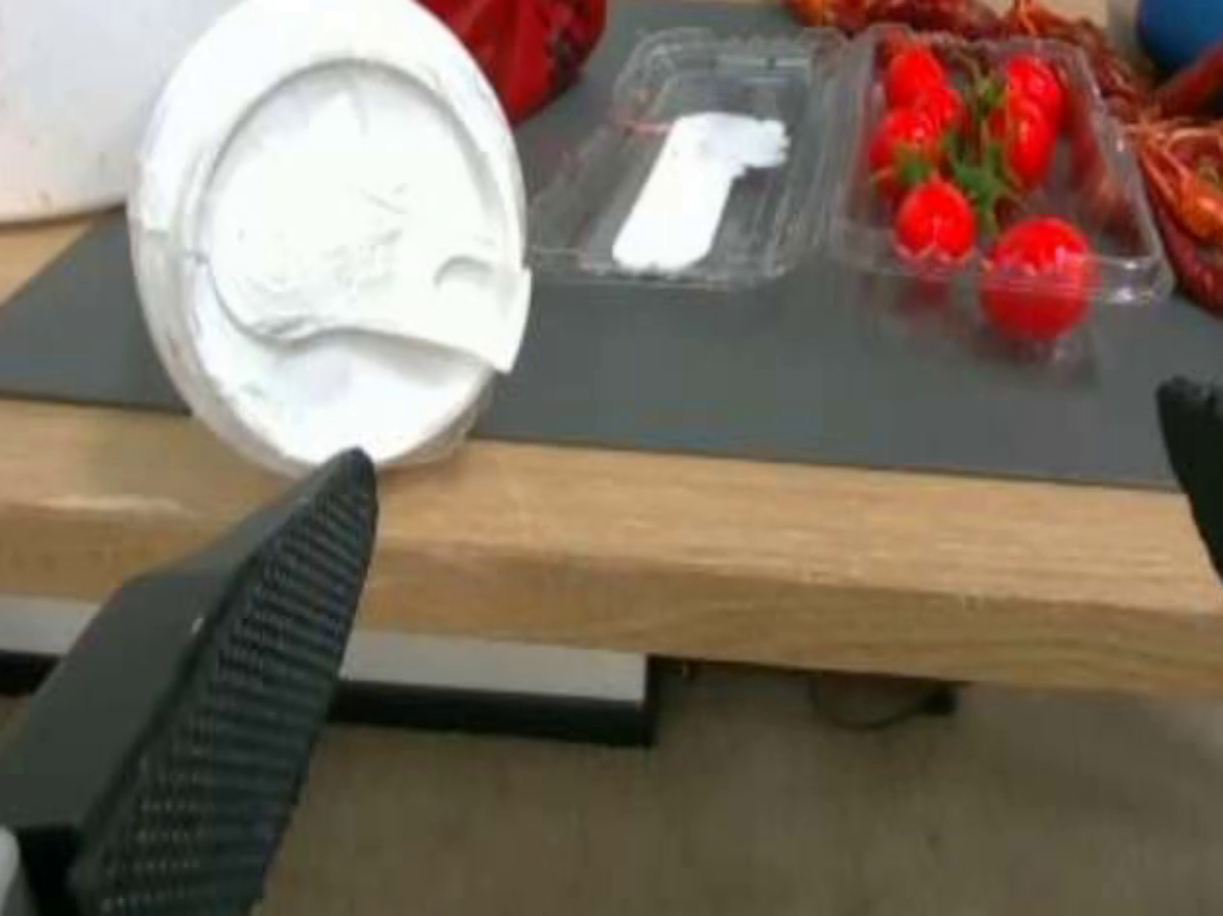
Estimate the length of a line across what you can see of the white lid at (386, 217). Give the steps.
Actual size: about 8.3 cm
Endpoints: (133, 238), (524, 206)
Apparent size = sqrt((524 - 133)^2 + (238 - 206)^2) = 392 px
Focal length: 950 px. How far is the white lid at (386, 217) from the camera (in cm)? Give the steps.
Distance from the camera = focal length * actual size / apparent size = 950 * 8.3 / 392 = 20.1 cm
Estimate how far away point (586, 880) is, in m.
1.044
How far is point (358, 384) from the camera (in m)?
0.218
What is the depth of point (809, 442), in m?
0.252
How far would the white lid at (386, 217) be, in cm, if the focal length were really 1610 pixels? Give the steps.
Distance from the camera = focal length * actual size / apparent size = 1610 * 8.3 / 392 = 34.1 cm
